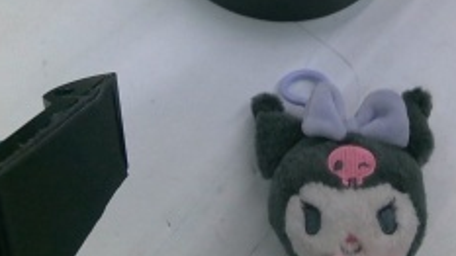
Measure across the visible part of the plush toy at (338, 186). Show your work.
Physical size ≈ 6.2 cm
Edges: (271, 186), (423, 186)
Size in the image = 423 - 271 = 152 px
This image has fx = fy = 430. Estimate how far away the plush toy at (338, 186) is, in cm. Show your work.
Depth = focal length · physical size / size in the image = 430 · 6.2 / 152 = 17.5 cm
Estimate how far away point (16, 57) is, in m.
0.230
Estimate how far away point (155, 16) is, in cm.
24.8
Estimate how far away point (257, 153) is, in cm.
19.8
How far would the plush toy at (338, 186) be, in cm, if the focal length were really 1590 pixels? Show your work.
Depth = focal length · physical size / size in the image = 1590 · 6.2 / 152 = 64.9 cm
